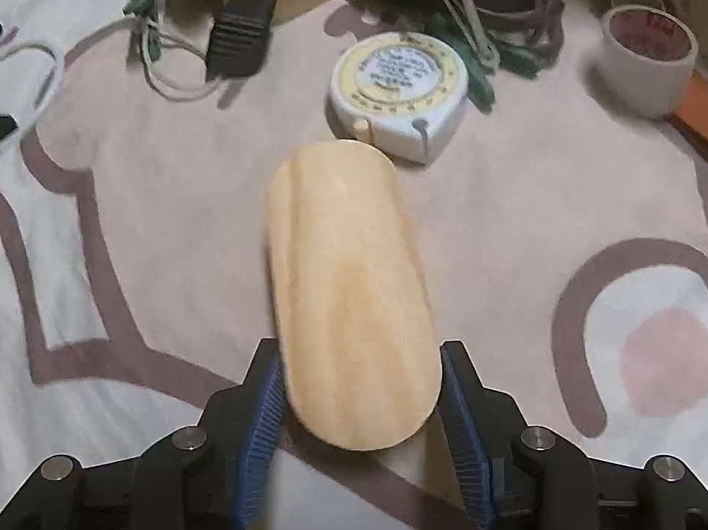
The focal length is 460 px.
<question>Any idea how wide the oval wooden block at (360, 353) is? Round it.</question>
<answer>4 cm</answer>
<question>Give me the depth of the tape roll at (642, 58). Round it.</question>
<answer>14 cm</answer>
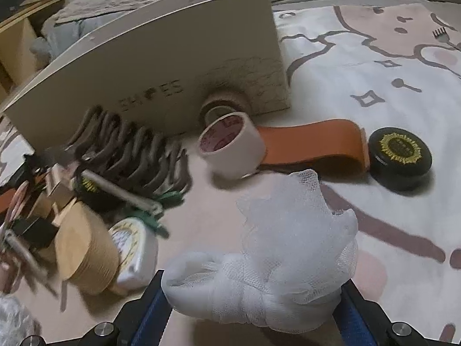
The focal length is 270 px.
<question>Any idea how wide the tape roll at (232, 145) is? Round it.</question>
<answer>4 cm</answer>
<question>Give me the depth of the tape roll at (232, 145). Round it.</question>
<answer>17 cm</answer>
